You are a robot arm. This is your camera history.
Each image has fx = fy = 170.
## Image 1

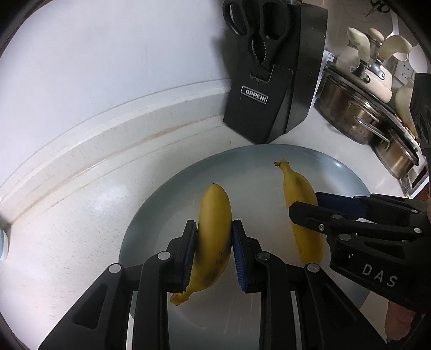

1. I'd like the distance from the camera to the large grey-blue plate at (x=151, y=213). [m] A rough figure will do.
approximately 0.14 m
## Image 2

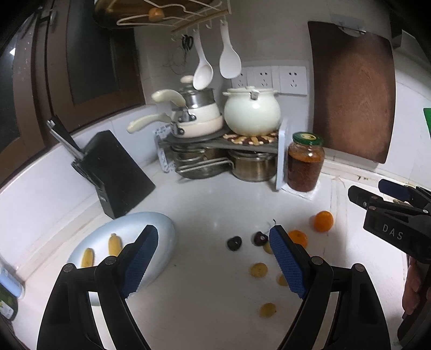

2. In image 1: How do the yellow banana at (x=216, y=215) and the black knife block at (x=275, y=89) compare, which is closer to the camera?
the yellow banana
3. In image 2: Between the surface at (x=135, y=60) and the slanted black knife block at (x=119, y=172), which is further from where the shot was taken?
the surface at (x=135, y=60)
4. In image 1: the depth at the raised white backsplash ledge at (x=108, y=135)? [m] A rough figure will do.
approximately 0.18 m
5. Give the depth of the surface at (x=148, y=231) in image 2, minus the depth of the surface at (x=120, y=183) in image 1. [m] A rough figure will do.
-0.08 m
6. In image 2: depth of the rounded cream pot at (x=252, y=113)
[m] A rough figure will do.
approximately 0.38 m
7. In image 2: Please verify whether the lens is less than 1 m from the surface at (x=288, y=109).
yes
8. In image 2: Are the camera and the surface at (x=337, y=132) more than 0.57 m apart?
no
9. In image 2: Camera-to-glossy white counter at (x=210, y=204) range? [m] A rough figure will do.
approximately 0.42 m
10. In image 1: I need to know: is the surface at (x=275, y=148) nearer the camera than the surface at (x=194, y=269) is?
no
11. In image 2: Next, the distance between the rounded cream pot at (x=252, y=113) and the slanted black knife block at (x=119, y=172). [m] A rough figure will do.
approximately 0.37 m
